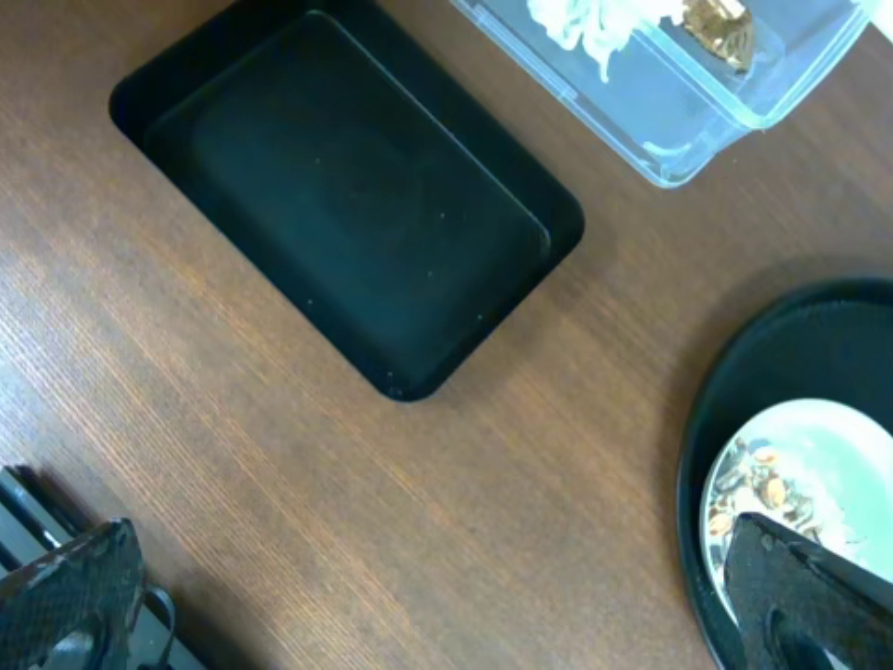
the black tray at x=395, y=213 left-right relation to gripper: left
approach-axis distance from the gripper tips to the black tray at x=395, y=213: 35.0cm
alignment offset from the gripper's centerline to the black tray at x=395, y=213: left by 3.2cm / down by 3.8cm
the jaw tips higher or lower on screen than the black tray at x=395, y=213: lower
